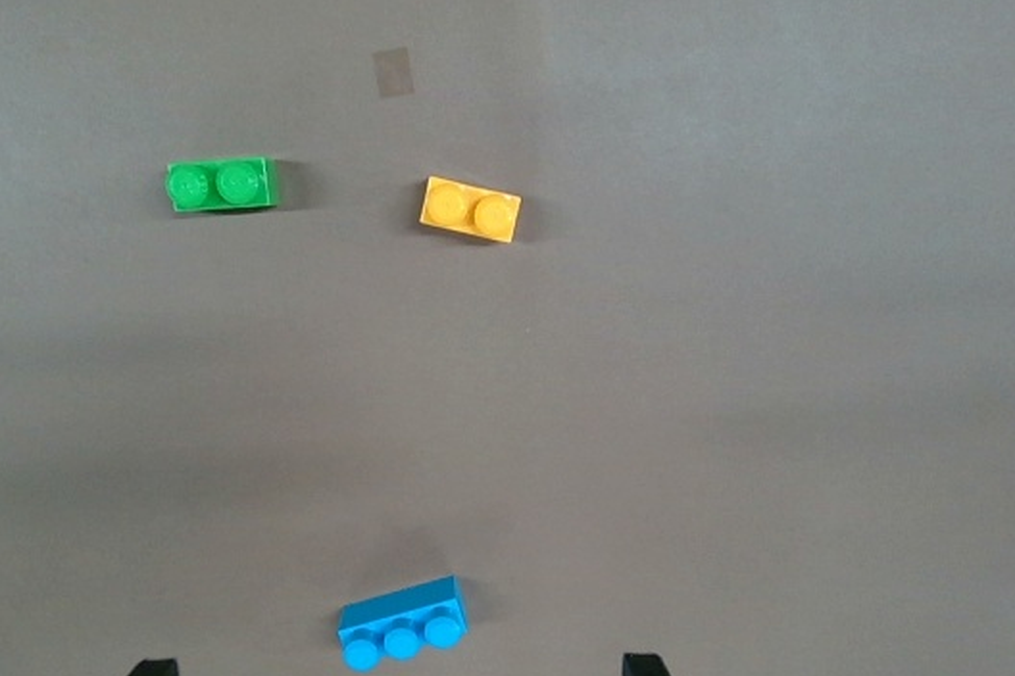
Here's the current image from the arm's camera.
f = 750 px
Q: Please state which is bigger in real life, the green brick @ (x=200, y=183) or the blue brick @ (x=393, y=625).
A: blue brick
Q: Is the yellow block @ (x=466, y=208) narrow enough for the fingers, given they open to 2 cm? Return a boolean.
A: False
Q: Judging by the photo, is the yellow block @ (x=466, y=208) more to the left or more to the right than the green brick @ (x=200, y=183)?
A: right
